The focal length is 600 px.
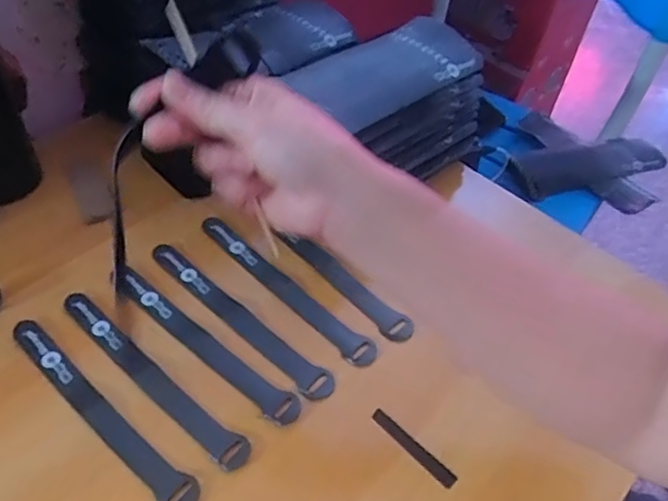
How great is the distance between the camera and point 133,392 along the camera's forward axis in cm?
43.6

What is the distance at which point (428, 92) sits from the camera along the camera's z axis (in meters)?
0.527

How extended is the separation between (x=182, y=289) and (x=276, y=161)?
0.773ft

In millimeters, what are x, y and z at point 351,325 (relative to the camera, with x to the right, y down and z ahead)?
(14, 62, 492)

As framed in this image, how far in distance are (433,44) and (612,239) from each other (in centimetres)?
105.1

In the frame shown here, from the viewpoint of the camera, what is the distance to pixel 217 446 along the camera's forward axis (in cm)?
41.1

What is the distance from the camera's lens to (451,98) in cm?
56.6

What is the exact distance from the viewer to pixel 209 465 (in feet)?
1.320

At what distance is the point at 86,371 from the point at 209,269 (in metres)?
0.128

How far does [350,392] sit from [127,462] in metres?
0.162

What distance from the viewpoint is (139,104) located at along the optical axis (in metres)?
0.306

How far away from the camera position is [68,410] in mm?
426

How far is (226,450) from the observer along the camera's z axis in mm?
408

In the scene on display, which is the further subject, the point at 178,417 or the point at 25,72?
the point at 25,72

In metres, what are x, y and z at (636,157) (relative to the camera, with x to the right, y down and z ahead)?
(0.428, -0.131, 0.855)

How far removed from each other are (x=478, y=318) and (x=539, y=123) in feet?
2.012

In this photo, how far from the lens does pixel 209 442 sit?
41.3 cm

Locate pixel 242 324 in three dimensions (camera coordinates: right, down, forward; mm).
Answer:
(-74, 59, 480)

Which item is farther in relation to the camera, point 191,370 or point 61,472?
point 191,370

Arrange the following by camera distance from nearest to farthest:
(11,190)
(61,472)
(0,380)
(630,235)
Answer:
(61,472)
(0,380)
(11,190)
(630,235)

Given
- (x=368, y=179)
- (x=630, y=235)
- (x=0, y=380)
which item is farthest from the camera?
(x=630, y=235)

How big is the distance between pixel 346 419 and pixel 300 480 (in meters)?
0.054

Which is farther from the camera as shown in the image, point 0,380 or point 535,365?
point 0,380
